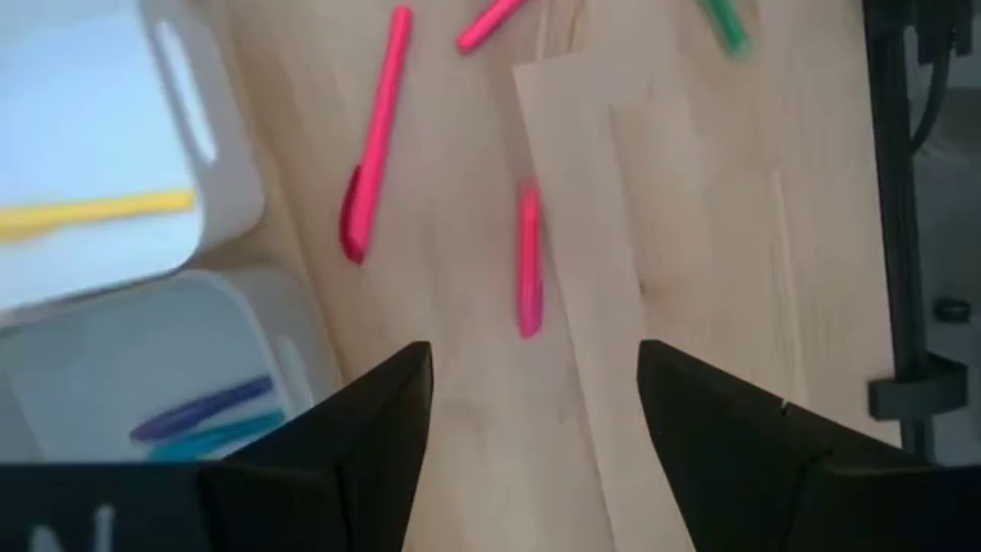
Query: Which side of the pink marker at pixel (359, 206) needs a block so the yellow marker at pixel (32, 221) can't slide sideways into it, left or right, from the camera's view?
Result: left
Query: Keeping the yellow marker at pixel (32, 221) visible while masking the pink marker at pixel (359, 206), from which side of the image should a card slide in: right or left?
Result: right
